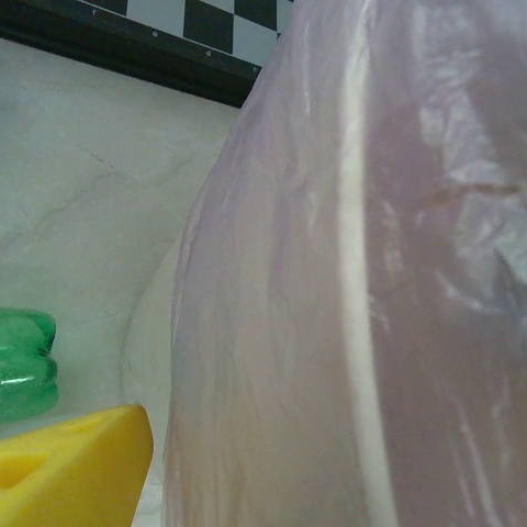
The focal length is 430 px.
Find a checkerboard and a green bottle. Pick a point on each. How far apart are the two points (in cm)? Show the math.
Checkerboard: at (243, 30), depth ≈ 35.7 cm
Green bottle: at (19, 335), depth ≈ 22.4 cm
Gap in the image plane ≈ 25.1 cm
Depth gap = 35.7 - 22.4 = 13.3 cm
Straight-line distance = sqrt(gap in the image plane^2 + depth gap^2) = sqrt(25.1^2 + 13.3^2) = 28.4 cm
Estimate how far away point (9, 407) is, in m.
0.221
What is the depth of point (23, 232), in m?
0.277
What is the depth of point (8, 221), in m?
0.273
